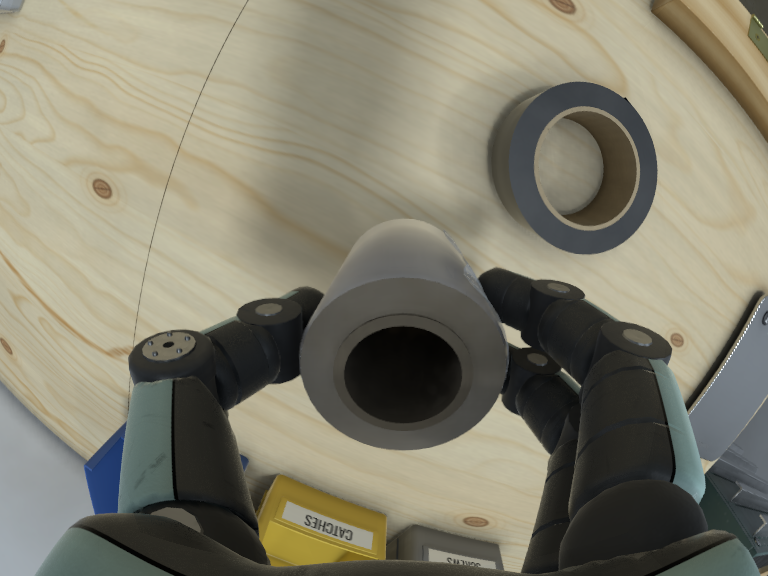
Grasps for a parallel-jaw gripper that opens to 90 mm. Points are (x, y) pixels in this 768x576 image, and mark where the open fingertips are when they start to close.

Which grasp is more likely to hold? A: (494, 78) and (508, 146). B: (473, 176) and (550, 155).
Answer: B

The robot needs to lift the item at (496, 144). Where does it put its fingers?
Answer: [[569, 75], [571, 134]]

